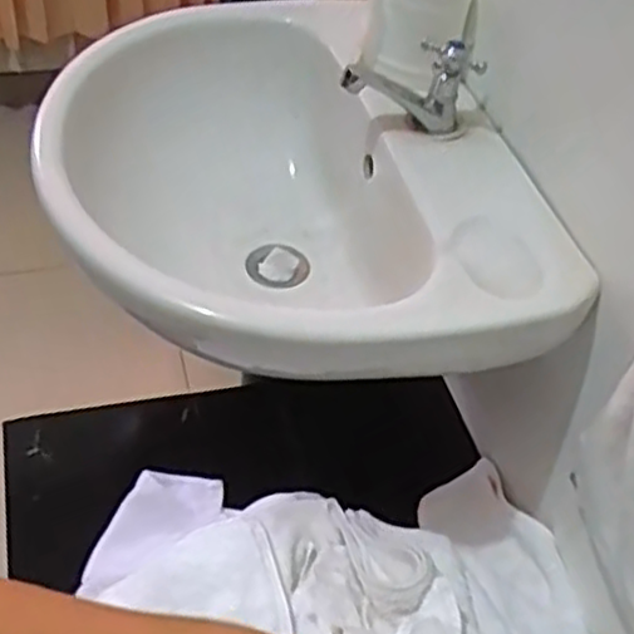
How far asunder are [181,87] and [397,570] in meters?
0.51

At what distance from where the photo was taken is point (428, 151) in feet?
2.47

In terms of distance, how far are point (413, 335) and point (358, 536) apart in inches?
7.99

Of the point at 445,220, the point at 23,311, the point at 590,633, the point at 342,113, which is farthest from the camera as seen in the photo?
the point at 23,311

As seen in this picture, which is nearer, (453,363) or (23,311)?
(453,363)

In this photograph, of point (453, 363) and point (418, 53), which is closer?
point (453, 363)

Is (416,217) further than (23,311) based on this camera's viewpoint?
No

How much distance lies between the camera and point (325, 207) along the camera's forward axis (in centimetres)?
88.1

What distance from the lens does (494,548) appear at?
839 mm

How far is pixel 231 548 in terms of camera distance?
0.70 metres

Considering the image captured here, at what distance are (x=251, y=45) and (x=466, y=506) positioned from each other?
52.6cm

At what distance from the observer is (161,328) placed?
660 millimetres

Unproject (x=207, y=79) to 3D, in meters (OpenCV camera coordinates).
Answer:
(-0.113, -0.245, 0.877)

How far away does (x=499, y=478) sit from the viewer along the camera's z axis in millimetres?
873

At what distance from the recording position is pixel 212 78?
0.88 meters

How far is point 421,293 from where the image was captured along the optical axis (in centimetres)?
64.4

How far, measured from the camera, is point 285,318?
2.045ft

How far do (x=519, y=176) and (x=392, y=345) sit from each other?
0.20 metres

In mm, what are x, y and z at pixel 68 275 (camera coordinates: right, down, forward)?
(-510, -85, 1743)

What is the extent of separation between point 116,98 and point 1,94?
1.39m

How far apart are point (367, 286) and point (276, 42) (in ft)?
1.03

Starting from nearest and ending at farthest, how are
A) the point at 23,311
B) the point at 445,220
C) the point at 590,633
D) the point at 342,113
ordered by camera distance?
the point at 445,220 → the point at 590,633 → the point at 342,113 → the point at 23,311

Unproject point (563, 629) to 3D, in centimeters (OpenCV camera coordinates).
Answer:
(21.9, 27.8, 76.4)
